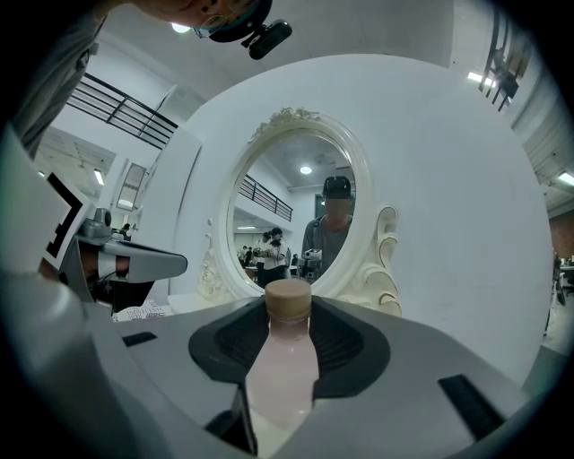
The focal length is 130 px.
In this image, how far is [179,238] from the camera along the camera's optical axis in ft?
2.415

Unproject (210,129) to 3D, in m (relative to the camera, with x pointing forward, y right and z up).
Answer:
(0.952, -0.703, 0.896)

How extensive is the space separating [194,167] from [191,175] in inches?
3.01

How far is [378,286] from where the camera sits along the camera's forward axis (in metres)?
0.221

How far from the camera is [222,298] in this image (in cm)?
40.5

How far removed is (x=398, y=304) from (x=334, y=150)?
1.389 ft

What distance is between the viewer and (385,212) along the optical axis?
235 mm

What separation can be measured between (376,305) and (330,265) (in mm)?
126

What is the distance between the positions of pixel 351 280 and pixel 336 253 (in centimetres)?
7.1

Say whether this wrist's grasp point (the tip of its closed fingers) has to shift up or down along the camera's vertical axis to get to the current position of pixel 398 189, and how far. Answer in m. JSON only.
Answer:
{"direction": "up", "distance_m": 0.142}

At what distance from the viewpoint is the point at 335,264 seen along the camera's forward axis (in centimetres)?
26.4

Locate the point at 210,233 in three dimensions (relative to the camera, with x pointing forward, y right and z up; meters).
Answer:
(0.488, -0.308, -0.017)

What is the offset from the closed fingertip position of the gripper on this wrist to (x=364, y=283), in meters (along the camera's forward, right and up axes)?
(0.126, 0.154, -0.053)

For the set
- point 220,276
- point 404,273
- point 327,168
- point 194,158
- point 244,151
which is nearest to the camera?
point 404,273

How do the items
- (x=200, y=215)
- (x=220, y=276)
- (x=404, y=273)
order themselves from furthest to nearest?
1. (x=200, y=215)
2. (x=220, y=276)
3. (x=404, y=273)

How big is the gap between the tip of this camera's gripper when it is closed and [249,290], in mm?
297

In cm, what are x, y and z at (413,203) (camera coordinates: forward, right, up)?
(22.9, 26.9, 5.5)

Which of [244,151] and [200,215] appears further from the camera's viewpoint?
[200,215]

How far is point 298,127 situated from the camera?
1.415ft

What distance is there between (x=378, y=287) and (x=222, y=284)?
0.449 meters

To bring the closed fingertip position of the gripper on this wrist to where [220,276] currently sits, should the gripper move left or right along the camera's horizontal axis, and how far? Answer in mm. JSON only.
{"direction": "left", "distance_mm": 232}

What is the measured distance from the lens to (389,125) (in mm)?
276

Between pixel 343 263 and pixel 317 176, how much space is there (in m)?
0.261

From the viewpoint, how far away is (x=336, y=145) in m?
0.355

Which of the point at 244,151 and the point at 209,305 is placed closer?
the point at 209,305

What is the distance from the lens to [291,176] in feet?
1.407
